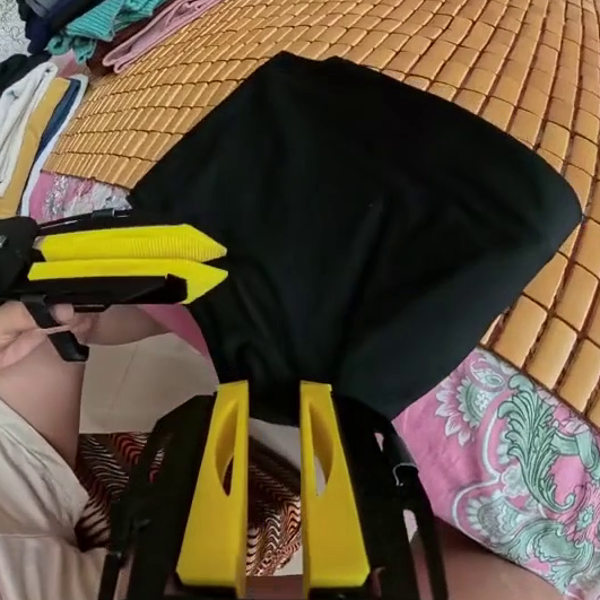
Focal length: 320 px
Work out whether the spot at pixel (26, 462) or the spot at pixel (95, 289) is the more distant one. spot at pixel (26, 462)
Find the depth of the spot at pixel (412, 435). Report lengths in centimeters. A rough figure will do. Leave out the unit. 18
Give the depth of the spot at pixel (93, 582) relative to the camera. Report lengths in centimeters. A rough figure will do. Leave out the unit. 18
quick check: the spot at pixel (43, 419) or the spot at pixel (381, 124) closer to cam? spot at pixel (381, 124)
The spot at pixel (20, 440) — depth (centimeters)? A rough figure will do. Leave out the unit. 24
